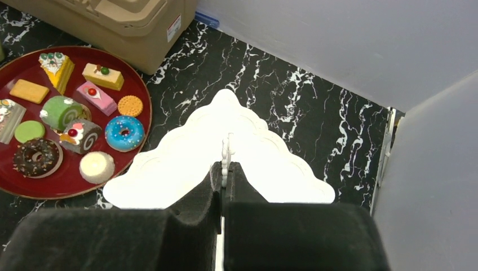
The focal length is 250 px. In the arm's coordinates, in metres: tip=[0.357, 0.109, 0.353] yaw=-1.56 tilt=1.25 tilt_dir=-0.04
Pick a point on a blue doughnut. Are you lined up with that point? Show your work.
Blue doughnut: pixel (123, 140)
Spot straight below the gripper: (204, 212)
Gap right in the image ≈ -0.153 m
Gap up in the image ≈ 0.120 m
Image right, in the arm's axes = (cos(yaw), sin(yaw)) = (cos(-1.56), sin(-1.56)) = (0.011, -1.000)
Image up, in the arm's axes = (-sin(yaw), cos(yaw)) = (1.000, 0.011)
Move = gap right × image right + gap up × image up = -0.153 × (0.011, -1.000) + 0.120 × (1.000, 0.011) = (0.118, 0.154) m
Goal = tip + move = (0.357, 0.109) + (0.118, 0.154) = (0.475, 0.263) m
Length of the move = √(0.118² + 0.154²) = 0.194 m
Lined up (within 0.02 m)? 0.194 ≥ 0.02, so no
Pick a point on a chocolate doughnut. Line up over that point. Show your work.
Chocolate doughnut: pixel (39, 155)
Spot straight below the gripper: (204, 212)
Gap right in the image ≈ -0.290 m
Gap up in the image ≈ 0.089 m
Image right, in the arm's axes = (cos(yaw), sin(yaw)) = (cos(-1.56), sin(-1.56)) = (0.011, -1.000)
Image up, in the arm's axes = (-sin(yaw), cos(yaw)) = (1.000, 0.011)
Move = gap right × image right + gap up × image up = -0.290 × (0.011, -1.000) + 0.089 × (1.000, 0.011) = (0.086, 0.291) m
Goal = tip + move = (0.357, 0.109) + (0.086, 0.291) = (0.443, 0.400) m
Length of the move = √(0.086² + 0.291²) = 0.303 m
Lined up before moving (within 0.02 m)? 0.303 ≥ 0.02, so no
